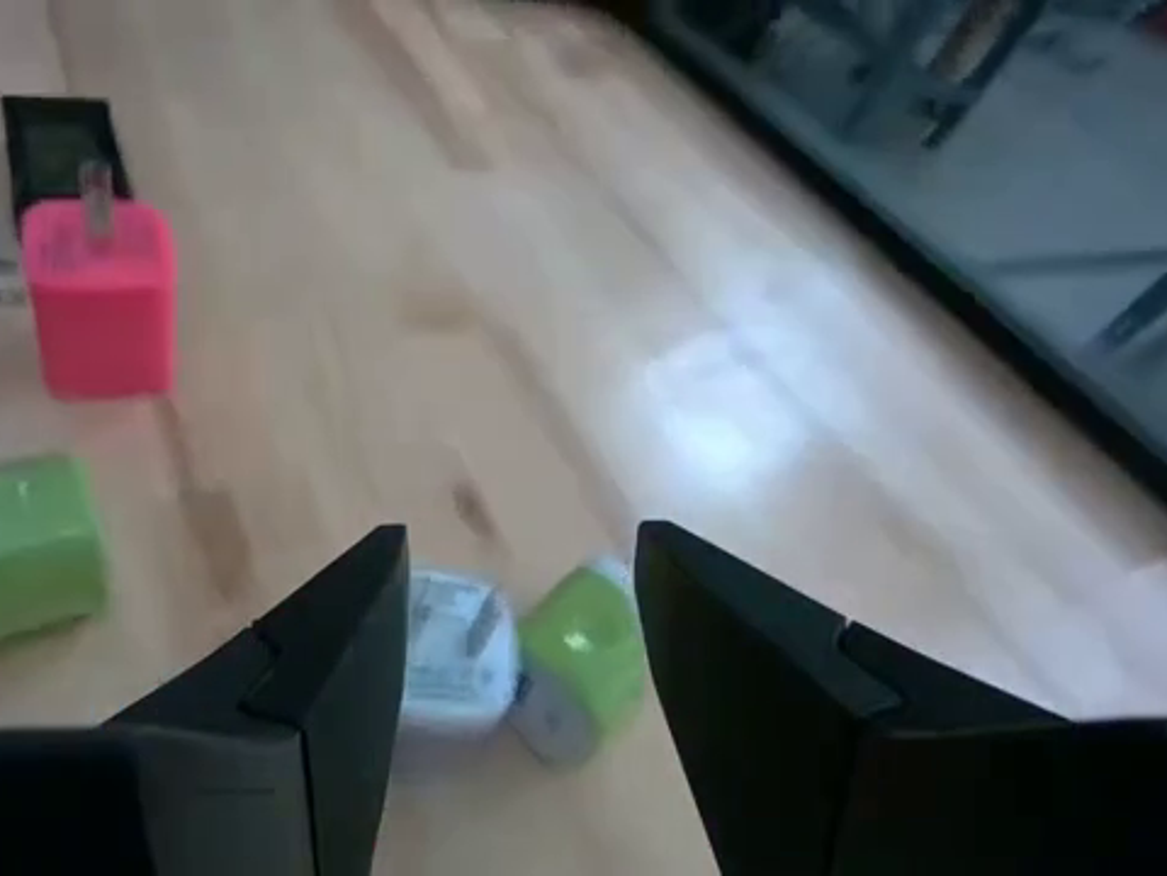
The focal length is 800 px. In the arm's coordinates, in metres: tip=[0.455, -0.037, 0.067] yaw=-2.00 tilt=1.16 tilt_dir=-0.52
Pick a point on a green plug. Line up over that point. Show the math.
Green plug: at (579, 643)
Spot straight below the gripper: (475, 714)
Error right in the picture ≈ 0.022 m
Error up in the picture ≈ 0.019 m
Picture right, in the arm's axes = (cos(yaw), sin(yaw)) = (cos(-2.00), sin(-2.00)) = (-0.416, -0.909)
Picture up, in the arm's axes = (-sin(yaw), cos(yaw)) = (0.909, -0.416)
Move = error right × picture right + error up × picture up = 0.022 × (-0.416, -0.909) + 0.019 × (0.909, -0.416) = (0.008, -0.028) m
Goal = tip + move = (0.455, -0.037) + (0.008, -0.028) = (0.463, -0.065) m
Length of the move = √(0.008² + (-0.028)²) = 0.029 m
Lined up already (within 0.02 m)? 0.029 ≥ 0.02, so no
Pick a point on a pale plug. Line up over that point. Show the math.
Pale plug: at (450, 658)
Spot straight below the gripper: (475, 714)
Error right in the picture ≈ -0.005 m
Error up in the picture ≈ 0.009 m
Picture right, in the arm's axes = (cos(yaw), sin(yaw)) = (cos(-2.00), sin(-2.00)) = (-0.416, -0.909)
Picture up, in the arm's axes = (-sin(yaw), cos(yaw)) = (0.909, -0.416)
Move = error right × picture right + error up × picture up = -0.005 × (-0.416, -0.909) + 0.009 × (0.909, -0.416) = (0.010, 0.001) m
Goal = tip + move = (0.455, -0.037) + (0.010, 0.001) = (0.465, -0.036) m
Length of the move = √(0.010² + 0.001²) = 0.010 m
Lined up already (within 0.02 m)? 0.010 < 0.02, so yes
